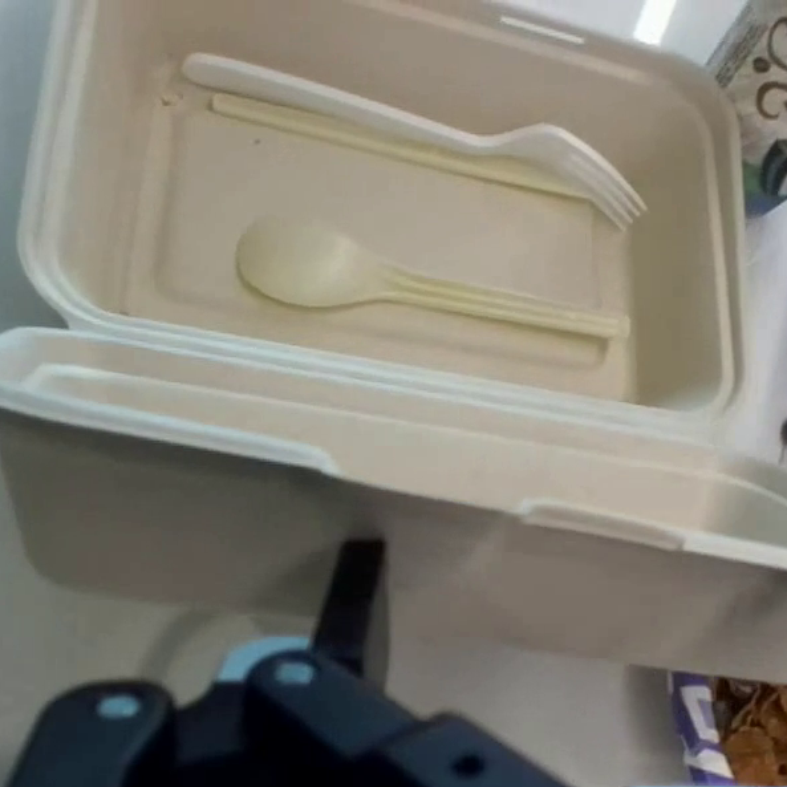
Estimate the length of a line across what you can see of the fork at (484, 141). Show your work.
Physical size ≈ 14.9 cm
Edges: (262, 66), (638, 193)
Size in pixels = √((638 − 262)² + (193 − 66)²) = 397 px
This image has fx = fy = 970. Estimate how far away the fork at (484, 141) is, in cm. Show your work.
Depth = focal length × physical size / size in pixels = 970 × 14.9 / 397 = 36.4 cm
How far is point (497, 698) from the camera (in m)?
0.318
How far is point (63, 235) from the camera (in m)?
0.270
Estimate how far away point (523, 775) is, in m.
0.090
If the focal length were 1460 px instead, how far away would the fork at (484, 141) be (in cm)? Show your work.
Depth = focal length × physical size / size in pixels = 1460 × 14.9 / 397 = 54.8 cm
